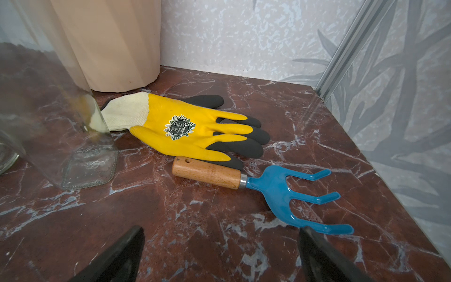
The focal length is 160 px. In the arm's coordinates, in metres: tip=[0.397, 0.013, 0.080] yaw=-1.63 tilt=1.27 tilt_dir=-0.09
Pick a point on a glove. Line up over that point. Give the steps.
Glove: at (179, 127)
Going straight down, the gripper lands at: (212, 262)
Error right in the picture ~ -0.057 m
Error up in the picture ~ 0.144 m
Picture right, in the arm's axes = (cos(yaw), sin(yaw)) = (cos(-1.63), sin(-1.63)) = (-0.059, -0.998)
Picture up, in the arm's axes = (-sin(yaw), cos(yaw)) = (0.998, -0.059)
Move = error right * picture right + error up * picture up = -0.057 * (-0.059, -0.998) + 0.144 * (0.998, -0.059) = (0.147, 0.048) m
Target = tip + move = (0.397, 0.013) + (0.147, 0.048) = (0.544, 0.061) m
Length of the move = sqrt(0.147**2 + 0.048**2) = 0.155 m
Lined up to begin with (within 0.02 m)? 0.155 >= 0.02, so no
